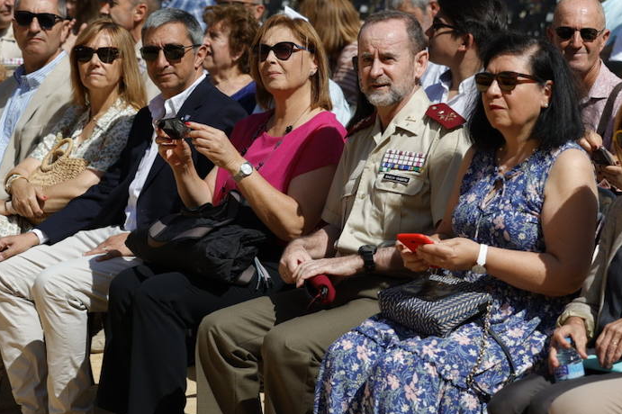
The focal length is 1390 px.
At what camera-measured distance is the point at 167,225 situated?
184 inches

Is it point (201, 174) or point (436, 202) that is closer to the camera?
point (436, 202)

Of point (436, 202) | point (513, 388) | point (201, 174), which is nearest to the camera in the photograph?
point (513, 388)

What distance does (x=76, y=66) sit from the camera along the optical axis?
5508 millimetres

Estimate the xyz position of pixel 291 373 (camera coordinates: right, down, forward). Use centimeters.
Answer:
(-6, 48, 408)

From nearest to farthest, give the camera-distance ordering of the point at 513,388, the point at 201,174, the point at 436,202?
1. the point at 513,388
2. the point at 436,202
3. the point at 201,174

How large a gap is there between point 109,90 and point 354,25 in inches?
68.7

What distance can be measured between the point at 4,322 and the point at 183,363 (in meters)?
0.92

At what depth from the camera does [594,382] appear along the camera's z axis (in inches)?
130

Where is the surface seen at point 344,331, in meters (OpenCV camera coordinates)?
(0.10, 0.37, 4.16)

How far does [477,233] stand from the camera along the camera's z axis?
154 inches

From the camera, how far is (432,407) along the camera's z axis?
3692mm

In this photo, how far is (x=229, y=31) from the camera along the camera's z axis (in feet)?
18.8

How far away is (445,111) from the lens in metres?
4.34

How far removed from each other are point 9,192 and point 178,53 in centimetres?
94

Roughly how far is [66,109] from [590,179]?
2.62 m

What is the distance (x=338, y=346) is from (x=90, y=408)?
1.47 m

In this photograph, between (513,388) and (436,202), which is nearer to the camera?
(513,388)

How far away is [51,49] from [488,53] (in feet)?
8.91

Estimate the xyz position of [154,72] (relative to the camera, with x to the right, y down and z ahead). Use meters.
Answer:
(-0.58, -0.50, 5.23)

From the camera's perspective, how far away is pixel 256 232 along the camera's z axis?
463cm

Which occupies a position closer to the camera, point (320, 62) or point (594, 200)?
point (594, 200)

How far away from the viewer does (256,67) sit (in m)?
4.99
